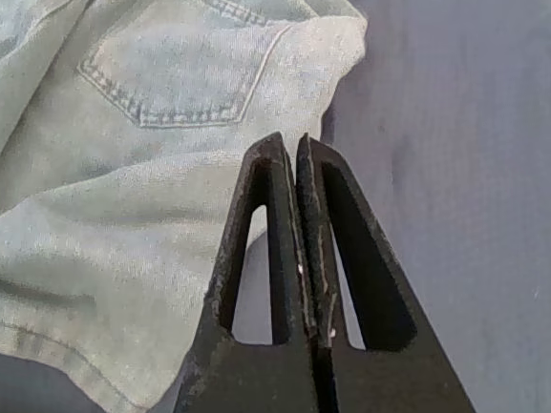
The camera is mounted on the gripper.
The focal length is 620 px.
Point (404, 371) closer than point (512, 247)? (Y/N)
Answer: Y
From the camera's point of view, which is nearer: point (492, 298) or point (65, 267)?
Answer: point (65, 267)
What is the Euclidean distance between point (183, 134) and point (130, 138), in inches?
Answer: around 1.5 inches
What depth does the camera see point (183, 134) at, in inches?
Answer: around 16.5 inches
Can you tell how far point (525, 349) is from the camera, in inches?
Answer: around 16.7 inches
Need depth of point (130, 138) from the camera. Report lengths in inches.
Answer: around 16.5 inches
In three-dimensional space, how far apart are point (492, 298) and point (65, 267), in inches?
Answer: around 11.1 inches
